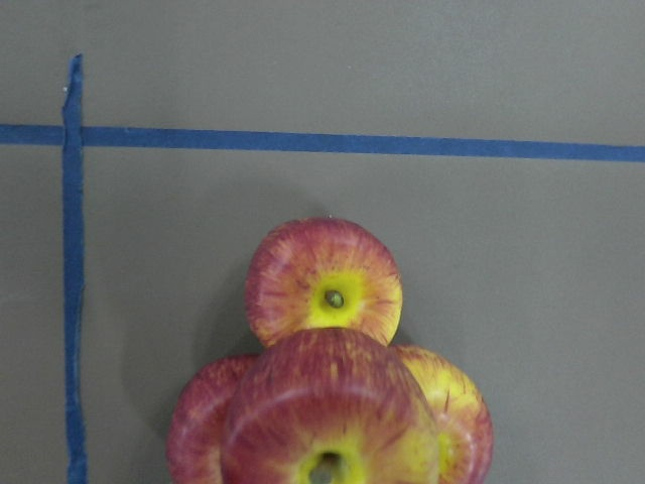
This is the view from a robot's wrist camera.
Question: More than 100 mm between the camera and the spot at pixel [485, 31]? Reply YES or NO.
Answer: YES

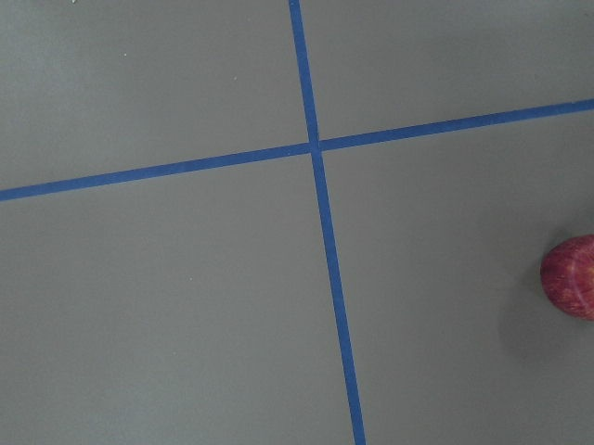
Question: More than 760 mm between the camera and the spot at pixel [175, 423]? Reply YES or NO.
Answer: NO

